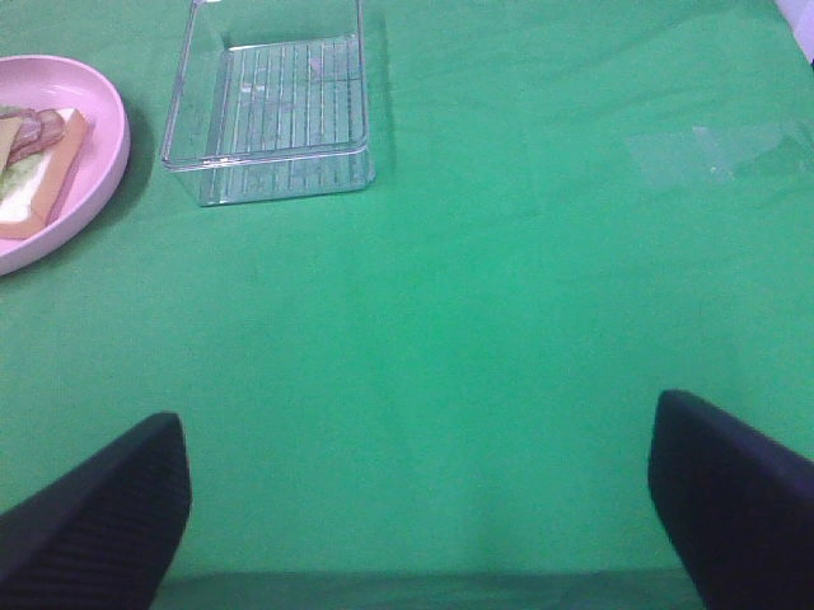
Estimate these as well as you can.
Would the green cloth seen at 413,369 remain out ahead of the end effector after it moves 11 centimetres forward?
yes

How should I move, left or right, to get my gripper in line with the bread slice seen at 27,206?
Left for the bread slice seen at 27,206.

How far does the arm still need to advance before the fingertips are even with the bread slice seen at 27,206? A rough figure will do.
Approximately 31 centimetres.

